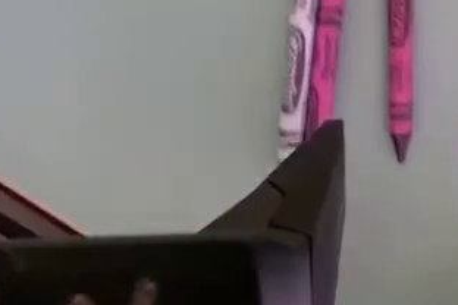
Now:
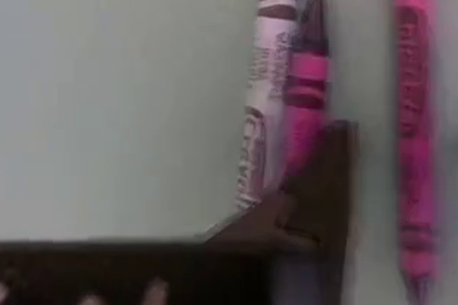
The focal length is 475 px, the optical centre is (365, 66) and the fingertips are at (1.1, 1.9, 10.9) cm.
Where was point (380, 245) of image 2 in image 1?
[372, 114]
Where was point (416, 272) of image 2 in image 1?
[397, 133]
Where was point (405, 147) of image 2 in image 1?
[394, 53]
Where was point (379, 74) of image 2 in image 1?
[376, 0]
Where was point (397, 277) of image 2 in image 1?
[385, 136]
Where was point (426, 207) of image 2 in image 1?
[406, 91]
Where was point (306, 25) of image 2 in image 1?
out of view
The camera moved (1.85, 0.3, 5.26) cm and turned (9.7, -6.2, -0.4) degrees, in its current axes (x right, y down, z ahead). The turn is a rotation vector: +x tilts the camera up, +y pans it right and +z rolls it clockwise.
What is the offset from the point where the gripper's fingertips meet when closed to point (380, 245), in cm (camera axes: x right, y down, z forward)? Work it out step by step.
Same point in image 1: (372, 114)
Lens distortion: small
Corrected for the turn = (372, 114) rotated by (-9.7, 6.2, 0.4) degrees = (424, 198)
Shift in y = 198 - 245 = -47 px
Pixels from centre = 198 - 66 = 132 px
Depth = (focal length * move down - pixels from centre * move ahead) / shift = (475 * 0.3 - 132 * 5.26) / (-47) = (142.5 - 694.32) / (-47) = -551.82 / (-47) = 11.7 cm
Right of the camera = (x - centre x) * depth / focal length = (380 - 365) * 11.7 / 475 = 0.4 cm
Down from the camera = (y - centre y) * depth / focal length = (245 - 66) * 11.7 / 475 = 4.4 cm
Offset = (right, down, depth) - fingertips = (0.4, 4.4, 11.7) - (1.1, 1.9, 10.9) = (-0.7, 2.5, 0.8) cm
Between the fingers? no
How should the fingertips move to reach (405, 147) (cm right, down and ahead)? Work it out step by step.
Same point in image 1: (394, 53)
Lens distortion: small
Corrected for the turn = (394, 53) rotated by (-9.7, 6.2, 0.4) degrees = (447, 135)
Shift in x = 447 - 405 = 42 px
Pixels from centre = 447 - 365 = 82 px
Depth = (focal length * move right - pixels from centre * move ahead) / shift = (475 * 1.85 - 82 * 5.26) / 42 = (878.75 - 431.32) / 42 = 447.43 / 42 = 10.7 cm
Right of the camera = (x - centre x) * depth / focal length = (405 - 365) * 10.7 / 475 = 0.9 cm
Down from the camera = (y - centre y) * depth / focal length = (147 - 66) * 10.7 / 475 = 1.8 cm
Offset = (right, down, depth) - fingertips = (0.9, 1.8, 10.7) - (1.1, 1.9, 10.9) = (-0.2, -0.1, -0.2) cm
Between the fingers? yes
